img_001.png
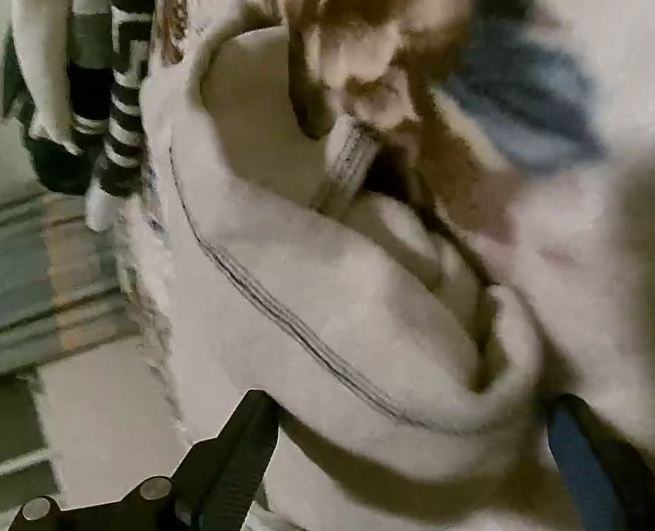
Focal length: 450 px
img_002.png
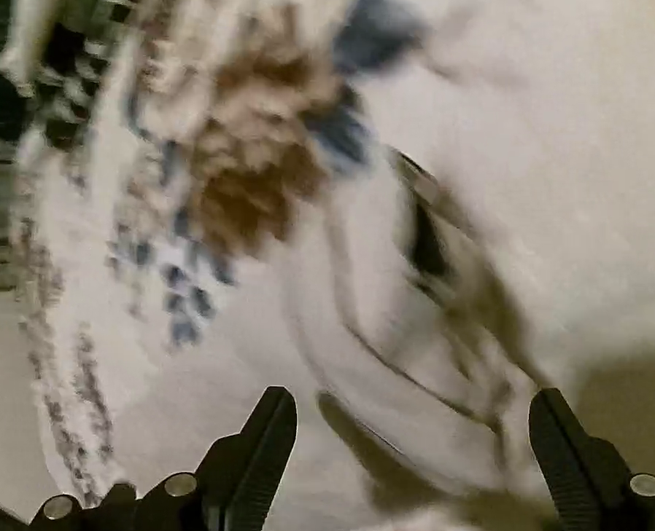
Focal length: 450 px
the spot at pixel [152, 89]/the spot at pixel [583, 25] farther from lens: spot at pixel [152, 89]
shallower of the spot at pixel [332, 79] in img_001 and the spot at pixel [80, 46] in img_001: spot at pixel [332, 79] in img_001
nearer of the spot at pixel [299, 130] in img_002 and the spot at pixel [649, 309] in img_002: spot at pixel [649, 309] in img_002
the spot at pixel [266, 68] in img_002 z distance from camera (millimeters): 254
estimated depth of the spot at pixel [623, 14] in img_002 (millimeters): 117
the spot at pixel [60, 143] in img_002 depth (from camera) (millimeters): 610
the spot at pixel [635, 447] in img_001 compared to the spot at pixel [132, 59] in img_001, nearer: spot at pixel [635, 447] in img_001
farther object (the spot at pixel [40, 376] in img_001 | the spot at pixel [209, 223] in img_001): spot at pixel [40, 376] in img_001
